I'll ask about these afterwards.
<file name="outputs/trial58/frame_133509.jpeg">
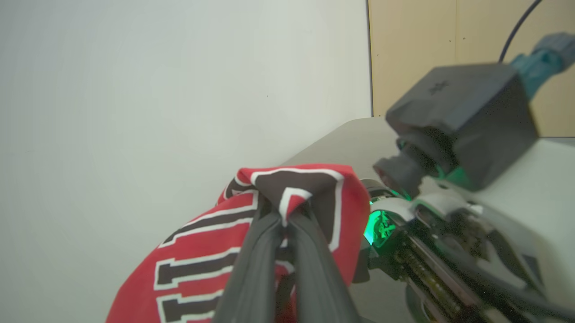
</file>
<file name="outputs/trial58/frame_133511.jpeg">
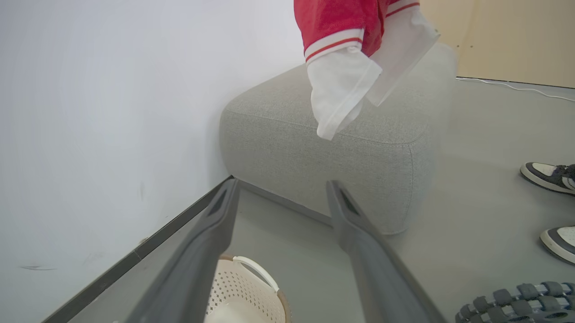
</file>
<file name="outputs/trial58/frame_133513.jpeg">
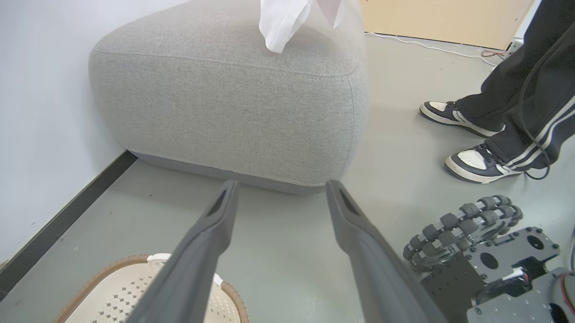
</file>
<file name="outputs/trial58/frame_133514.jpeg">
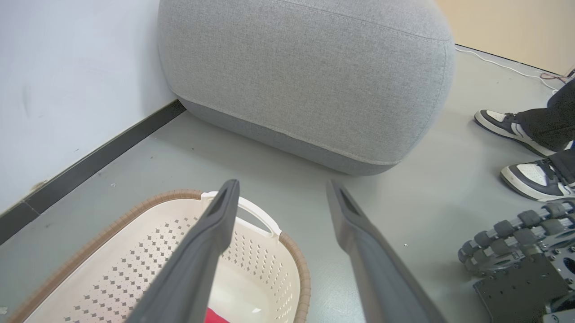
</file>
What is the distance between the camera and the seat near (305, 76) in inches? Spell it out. Fourteen inches.
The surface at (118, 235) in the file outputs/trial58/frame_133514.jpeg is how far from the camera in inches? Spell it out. Nine inches.
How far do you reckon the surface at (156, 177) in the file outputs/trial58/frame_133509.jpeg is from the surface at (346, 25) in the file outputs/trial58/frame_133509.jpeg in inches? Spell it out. Fifty inches.
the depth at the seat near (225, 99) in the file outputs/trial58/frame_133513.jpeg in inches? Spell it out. Fourteen inches.
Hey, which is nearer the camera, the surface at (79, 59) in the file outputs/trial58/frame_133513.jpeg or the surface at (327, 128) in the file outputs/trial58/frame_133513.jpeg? The surface at (327, 128) in the file outputs/trial58/frame_133513.jpeg.
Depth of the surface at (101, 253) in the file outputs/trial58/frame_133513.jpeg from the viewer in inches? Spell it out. Eighteen inches.
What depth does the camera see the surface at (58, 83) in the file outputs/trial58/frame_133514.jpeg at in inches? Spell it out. Fourteen inches.
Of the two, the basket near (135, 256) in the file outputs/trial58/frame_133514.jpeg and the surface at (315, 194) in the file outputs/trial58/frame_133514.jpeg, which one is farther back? The surface at (315, 194) in the file outputs/trial58/frame_133514.jpeg.
